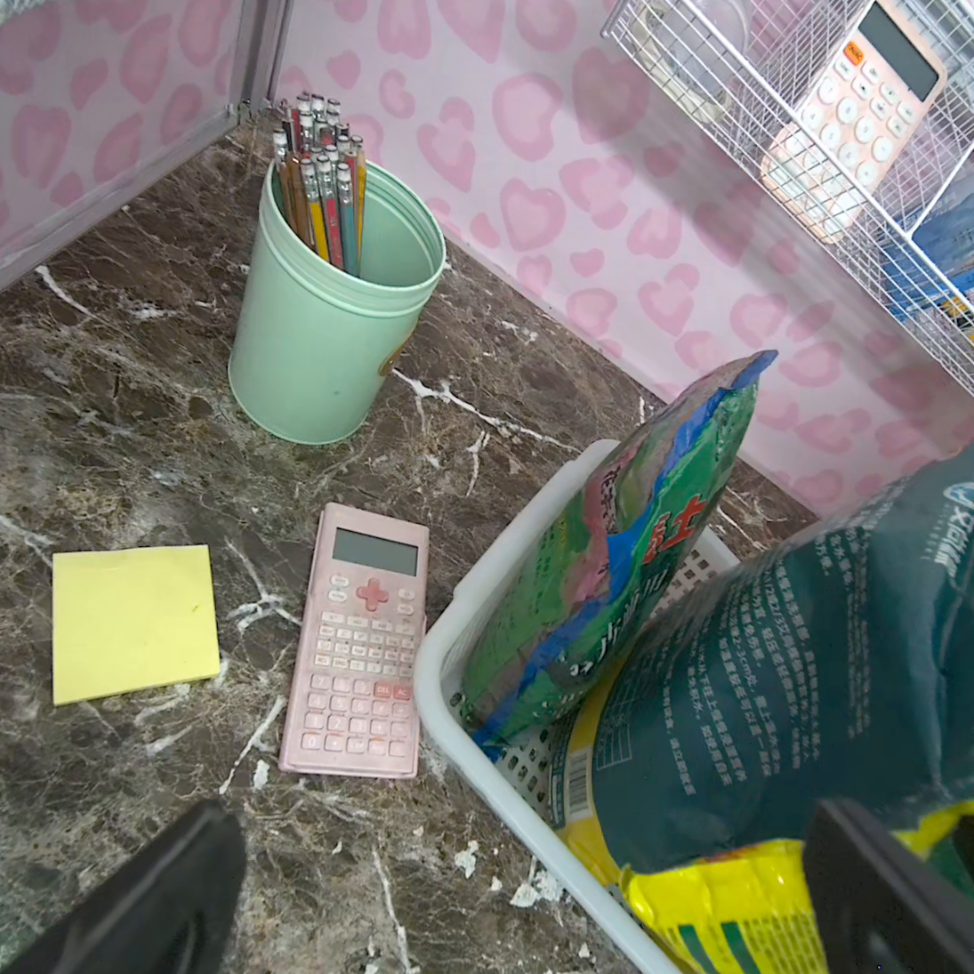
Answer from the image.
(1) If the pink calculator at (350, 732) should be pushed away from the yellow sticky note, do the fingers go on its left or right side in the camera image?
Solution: left
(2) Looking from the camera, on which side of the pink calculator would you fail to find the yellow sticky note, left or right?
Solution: right
